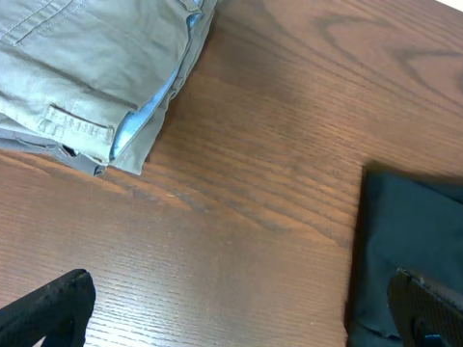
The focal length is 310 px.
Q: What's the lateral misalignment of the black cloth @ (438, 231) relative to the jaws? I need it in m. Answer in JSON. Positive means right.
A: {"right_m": 0.210}
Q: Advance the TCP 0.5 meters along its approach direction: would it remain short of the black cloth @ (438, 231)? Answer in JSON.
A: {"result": false}
